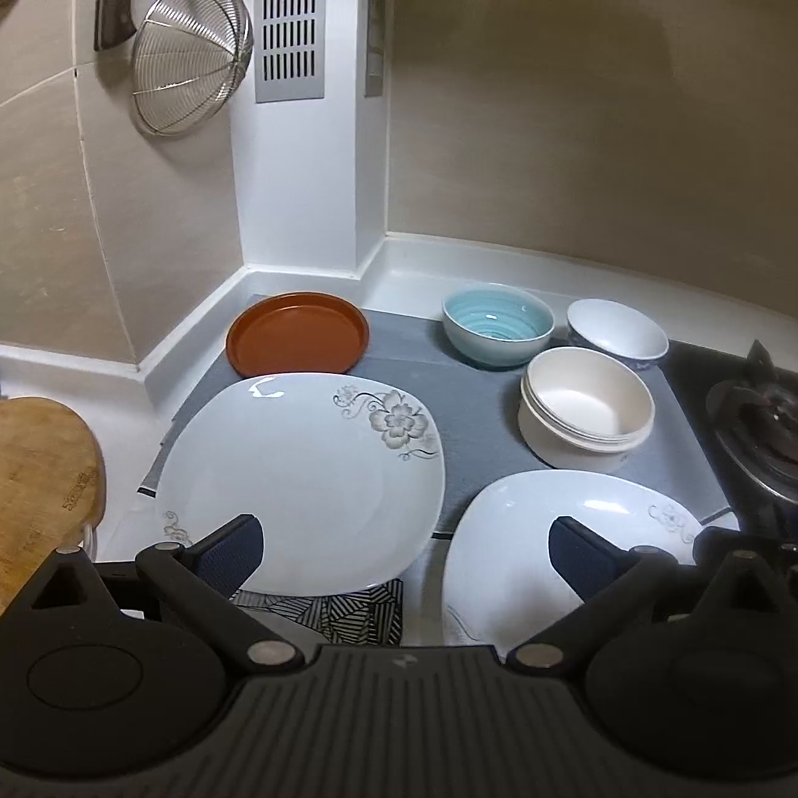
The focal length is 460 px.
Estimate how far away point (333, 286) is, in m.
0.52
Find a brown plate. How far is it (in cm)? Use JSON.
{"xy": [298, 333], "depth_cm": 47.4}
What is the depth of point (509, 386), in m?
0.44
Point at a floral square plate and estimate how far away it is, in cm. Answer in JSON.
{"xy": [306, 479], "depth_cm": 34.8}
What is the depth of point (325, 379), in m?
0.40
